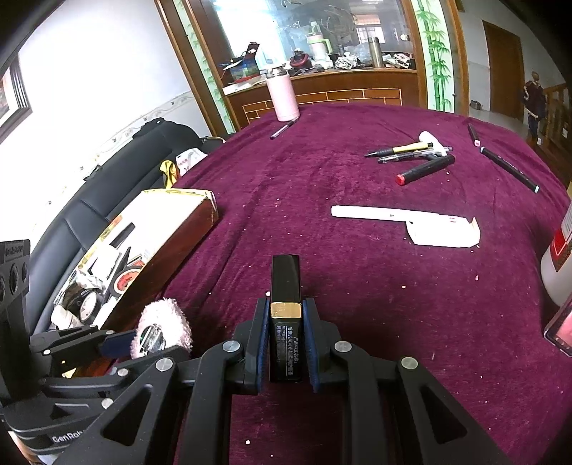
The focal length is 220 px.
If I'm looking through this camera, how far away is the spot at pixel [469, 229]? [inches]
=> 6.5 inches
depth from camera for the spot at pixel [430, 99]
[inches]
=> 31.6 inches
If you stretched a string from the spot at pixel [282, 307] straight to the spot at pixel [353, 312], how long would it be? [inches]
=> 3.4 inches
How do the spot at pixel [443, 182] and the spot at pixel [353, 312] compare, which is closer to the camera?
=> the spot at pixel [353, 312]
